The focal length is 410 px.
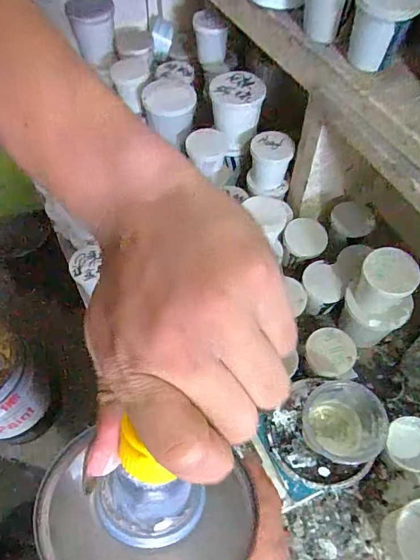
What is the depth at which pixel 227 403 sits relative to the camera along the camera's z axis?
0.151m

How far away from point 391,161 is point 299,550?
0.508m

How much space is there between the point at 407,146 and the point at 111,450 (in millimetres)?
482

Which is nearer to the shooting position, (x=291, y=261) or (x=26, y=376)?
(x=291, y=261)

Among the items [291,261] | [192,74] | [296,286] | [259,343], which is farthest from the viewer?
[192,74]

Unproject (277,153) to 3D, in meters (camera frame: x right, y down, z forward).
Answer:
(0.112, -0.205, 0.724)

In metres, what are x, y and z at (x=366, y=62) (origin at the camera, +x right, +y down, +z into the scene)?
(0.191, -0.262, 0.552)

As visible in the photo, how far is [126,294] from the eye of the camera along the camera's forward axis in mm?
158

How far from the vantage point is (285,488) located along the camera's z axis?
1.757ft

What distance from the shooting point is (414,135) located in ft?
1.592

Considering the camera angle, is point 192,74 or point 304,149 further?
point 192,74

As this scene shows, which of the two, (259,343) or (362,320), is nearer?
(259,343)

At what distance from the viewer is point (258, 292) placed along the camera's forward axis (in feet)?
0.497

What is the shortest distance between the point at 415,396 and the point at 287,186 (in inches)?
16.26

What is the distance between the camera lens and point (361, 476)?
0.530 metres

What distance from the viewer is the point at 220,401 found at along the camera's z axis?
0.491 feet

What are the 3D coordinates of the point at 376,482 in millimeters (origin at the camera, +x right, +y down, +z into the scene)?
(235, 286, 558)

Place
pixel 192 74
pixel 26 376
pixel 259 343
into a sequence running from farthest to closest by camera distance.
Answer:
pixel 26 376
pixel 192 74
pixel 259 343

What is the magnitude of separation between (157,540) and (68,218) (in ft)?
2.207

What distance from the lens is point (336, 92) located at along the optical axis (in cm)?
61.3

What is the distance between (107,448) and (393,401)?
58.5 centimetres

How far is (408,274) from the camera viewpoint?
1.801 ft

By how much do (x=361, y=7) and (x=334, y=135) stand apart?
5.86 inches
